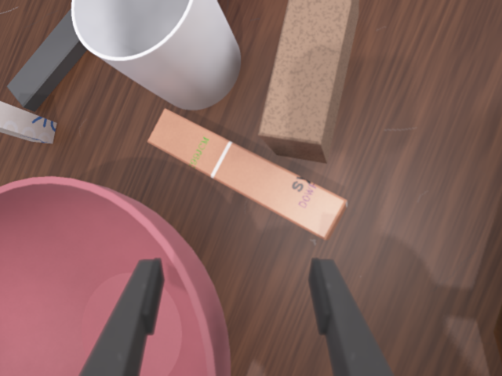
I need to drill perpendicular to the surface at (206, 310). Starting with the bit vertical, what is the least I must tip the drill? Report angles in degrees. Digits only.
90

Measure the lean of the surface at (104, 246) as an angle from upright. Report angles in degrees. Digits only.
47

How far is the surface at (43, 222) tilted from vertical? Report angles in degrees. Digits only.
28

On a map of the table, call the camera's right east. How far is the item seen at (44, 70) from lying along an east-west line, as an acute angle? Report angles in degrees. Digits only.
44

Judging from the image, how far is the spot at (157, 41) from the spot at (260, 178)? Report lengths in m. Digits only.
0.10

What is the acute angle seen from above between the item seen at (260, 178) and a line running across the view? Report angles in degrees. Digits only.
29

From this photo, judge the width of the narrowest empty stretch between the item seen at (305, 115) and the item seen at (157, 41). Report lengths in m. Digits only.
0.03

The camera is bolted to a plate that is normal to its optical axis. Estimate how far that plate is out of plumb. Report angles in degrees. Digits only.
73

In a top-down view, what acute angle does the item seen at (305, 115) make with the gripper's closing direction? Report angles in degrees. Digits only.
77

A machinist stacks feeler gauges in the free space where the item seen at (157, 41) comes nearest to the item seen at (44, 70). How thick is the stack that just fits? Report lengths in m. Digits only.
0.04

